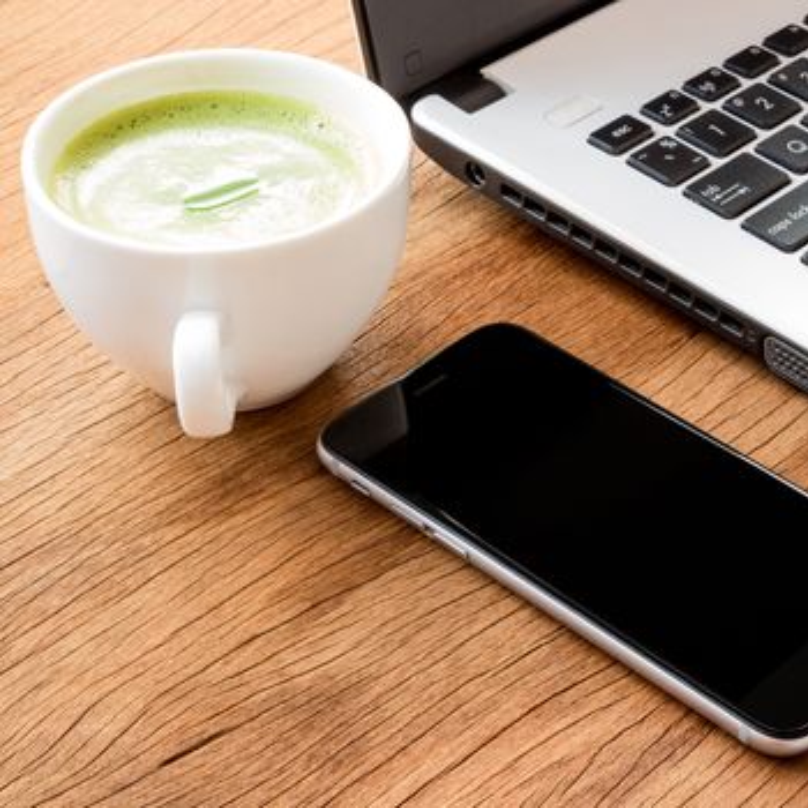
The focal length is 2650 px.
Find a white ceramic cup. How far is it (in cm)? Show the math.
Pixel: (225, 289)
Endpoints: (68, 308), (405, 174)
Span in the image = √((405 - 68)² + (308 - 174)²) = 363 px
True span ≈ 8.2 cm
Distance from the camera = focal length × true span / span in the image = 2650 × 8.2 / 363 = 59.9 cm
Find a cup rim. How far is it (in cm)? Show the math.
Pixel: (206, 54)
Endpoints: (21, 160), (409, 141)
Span in the image = √((409 - 21)² + (160 - 141)²) = 388 px
True span ≈ 8.9 cm
Distance from the camera = focal length × true span / span in the image = 2650 × 8.9 / 388 = 60.8 cm
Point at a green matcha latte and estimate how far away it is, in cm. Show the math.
Pixel: (211, 169)
Endpoints: (51, 176), (365, 162)
Span in the image = √((365 - 51)² + (176 - 162)²) = 314 px
True span ≈ 7.4 cm
Distance from the camera = focal length × true span / span in the image = 2650 × 7.4 / 314 = 62.5 cm
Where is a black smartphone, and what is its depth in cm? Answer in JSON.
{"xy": [642, 536], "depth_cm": 60.7}
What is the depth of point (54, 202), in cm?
60.1
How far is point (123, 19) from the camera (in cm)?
80.5
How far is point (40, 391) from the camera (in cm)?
66.0
